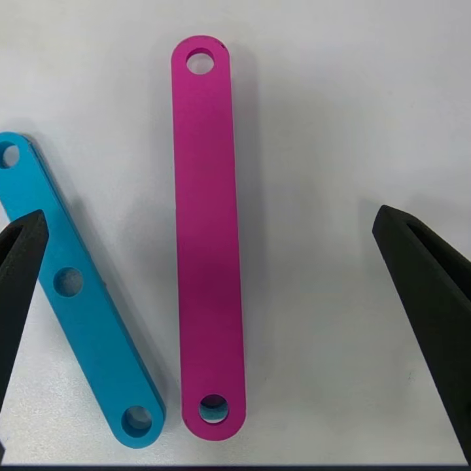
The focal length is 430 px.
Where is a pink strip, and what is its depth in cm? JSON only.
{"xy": [208, 261], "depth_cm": 13.6}
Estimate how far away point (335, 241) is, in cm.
14.5
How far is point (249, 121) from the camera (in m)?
0.153
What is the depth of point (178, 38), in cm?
15.9
